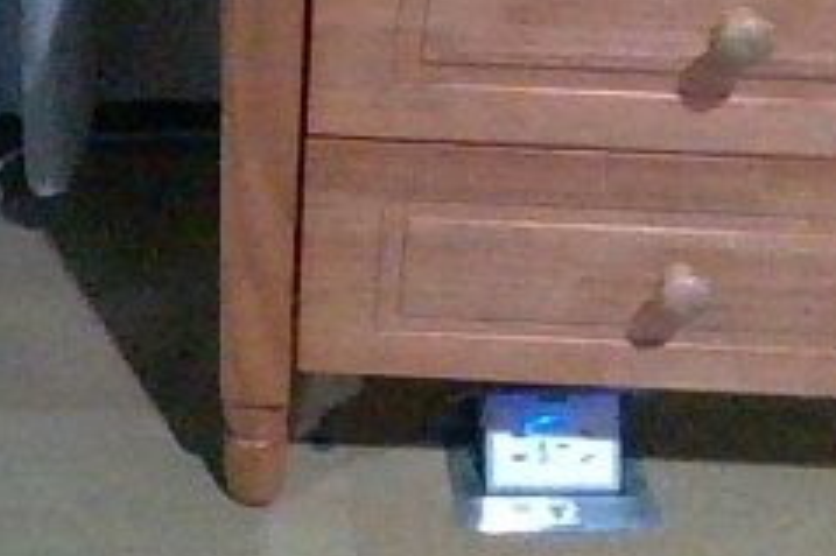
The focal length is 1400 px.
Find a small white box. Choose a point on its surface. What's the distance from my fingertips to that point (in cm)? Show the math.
Where the fingertips would meet: pixel (393, 449), depth ≈ 10.2 cm
Small white box: pixel (547, 435), depth ≈ 79.8 cm
Forward = object depth - fingertip depth = 79.8 - 10.2 = 69.6 cm
Right of the fingertips ≈ 14.9 cm
Down from the fingertips ≈ 13.9 cm
Straight-line distance = sqrt(forward^2 + right^2 + down^2) = sqrt(69.6^2 + 14.9^2 + 13.9^2) = 72.5 cm
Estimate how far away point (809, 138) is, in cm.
64.6
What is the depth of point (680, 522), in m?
0.79
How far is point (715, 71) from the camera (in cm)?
63.2
